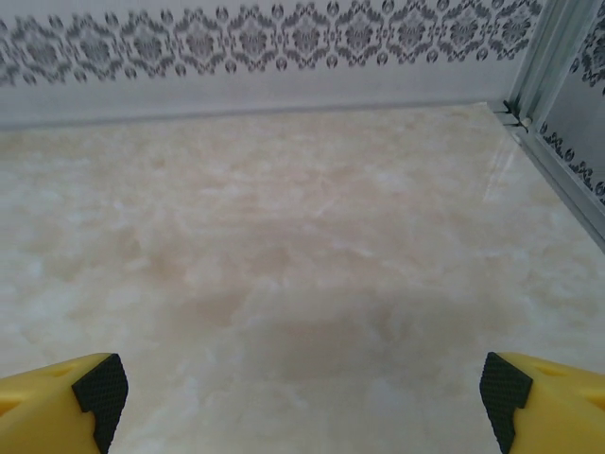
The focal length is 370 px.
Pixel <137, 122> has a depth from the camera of 46.3 centimetres.
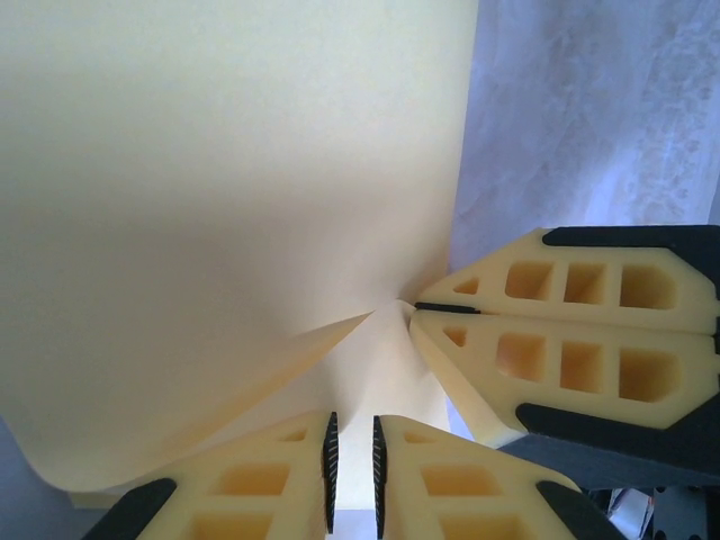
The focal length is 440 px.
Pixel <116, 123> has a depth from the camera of 6.2 centimetres.
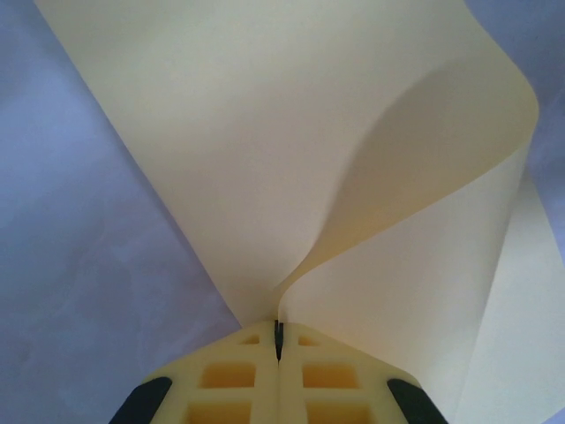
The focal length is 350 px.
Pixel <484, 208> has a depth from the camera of 10.4 centimetres.
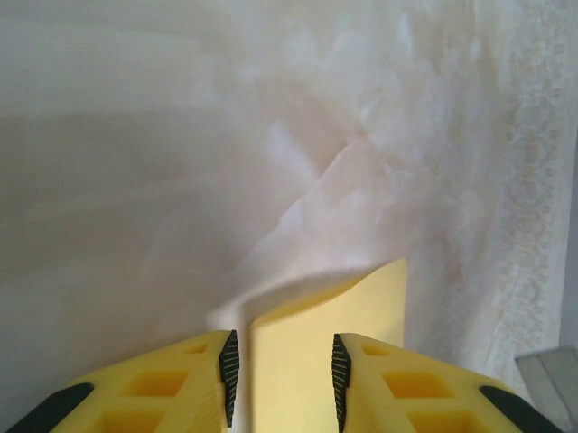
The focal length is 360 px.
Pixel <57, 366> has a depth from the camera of 7.2 centimetres.
